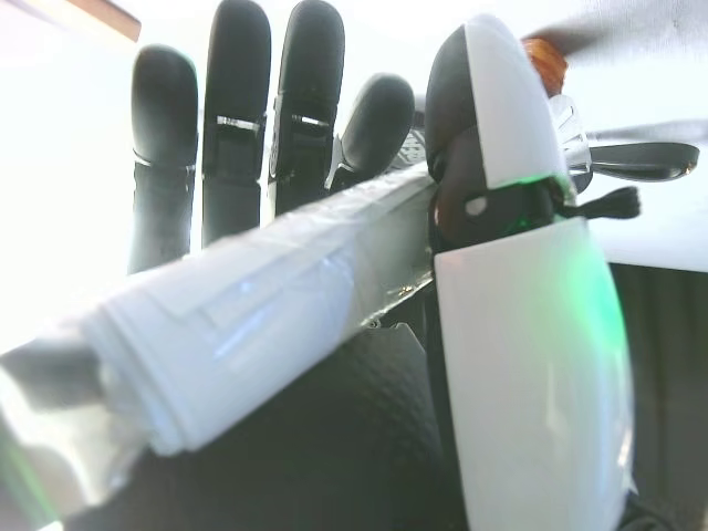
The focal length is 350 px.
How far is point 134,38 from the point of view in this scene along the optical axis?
0.224 meters

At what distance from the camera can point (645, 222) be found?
0.373 meters

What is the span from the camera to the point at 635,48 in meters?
0.163

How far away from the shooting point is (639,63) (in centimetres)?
17.1

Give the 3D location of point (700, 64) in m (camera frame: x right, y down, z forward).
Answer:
(0.171, -0.109, 0.161)

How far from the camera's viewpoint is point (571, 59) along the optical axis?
0.592ft

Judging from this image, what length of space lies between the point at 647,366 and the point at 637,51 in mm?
945

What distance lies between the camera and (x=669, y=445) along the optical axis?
32.03 inches

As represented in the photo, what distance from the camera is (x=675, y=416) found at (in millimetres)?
807

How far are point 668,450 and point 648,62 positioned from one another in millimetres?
1037

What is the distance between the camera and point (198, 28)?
22.9 cm

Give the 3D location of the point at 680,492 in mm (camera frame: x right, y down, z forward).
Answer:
(798, 510, 802)

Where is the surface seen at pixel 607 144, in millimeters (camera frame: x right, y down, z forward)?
(182, -102, 245)

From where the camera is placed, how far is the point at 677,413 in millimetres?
804
